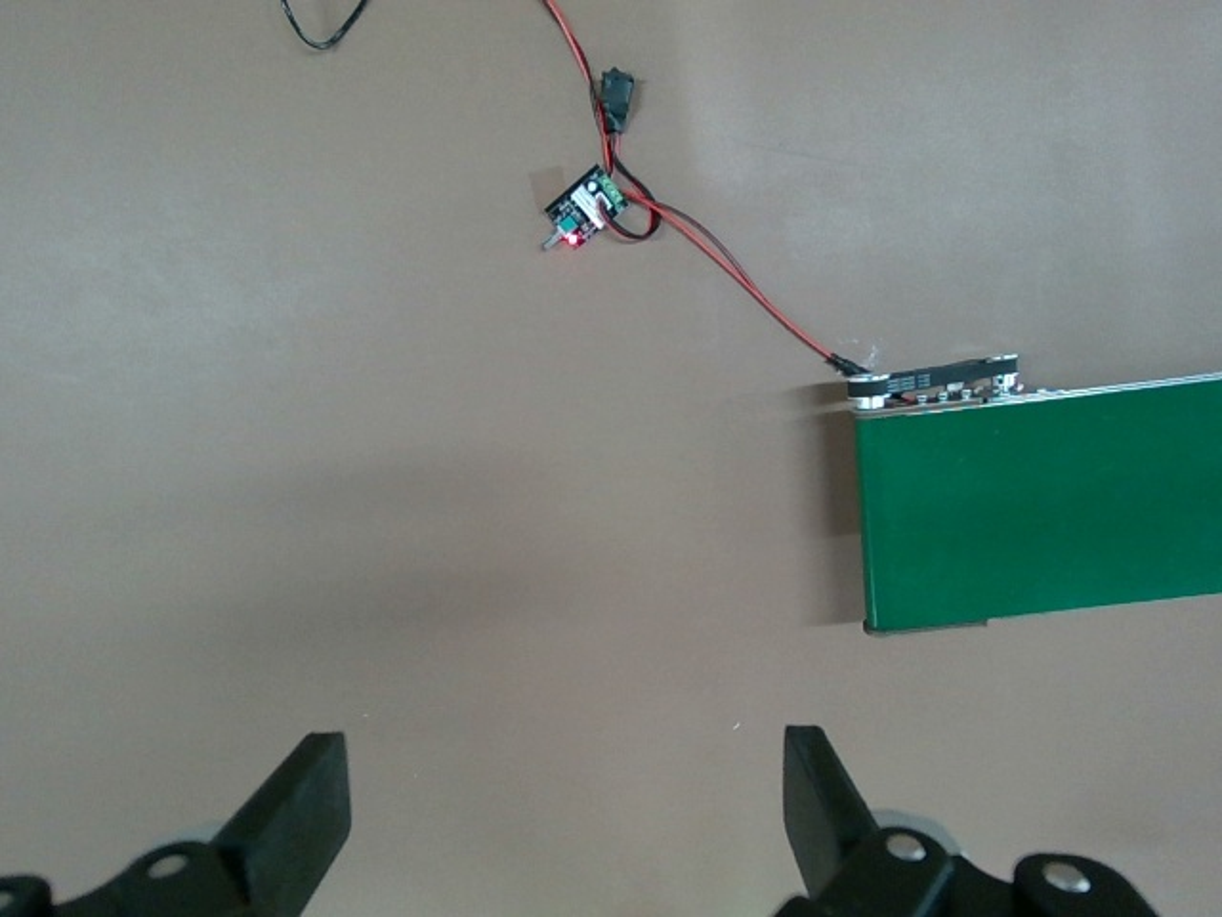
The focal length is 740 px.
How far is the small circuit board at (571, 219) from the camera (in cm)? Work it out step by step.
True size ≈ 6.5 cm
Opposite edges: (543, 244), (614, 183)
Size in pixels = √((614 - 543)² + (244 - 183)²) = 94 px
Distance = focal length × true size / size in pixels = 740 × 6.5 / 94 = 51.2 cm
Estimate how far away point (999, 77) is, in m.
0.498
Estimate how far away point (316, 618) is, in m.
0.588
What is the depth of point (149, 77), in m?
0.508
